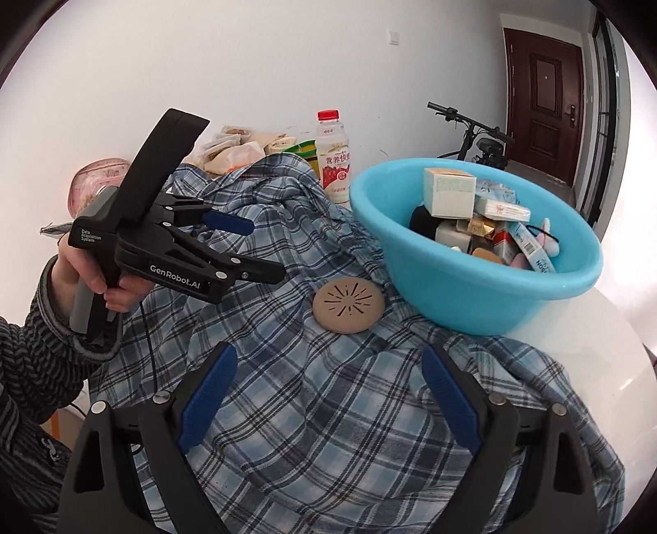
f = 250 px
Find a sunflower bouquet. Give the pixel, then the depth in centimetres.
Not in view
Give the pixel coordinates of a crumpled blue plaid shirt.
(328, 431)
What distance is the red-capped drink bottle from the camera at in centimetres? Just the number.
43.6
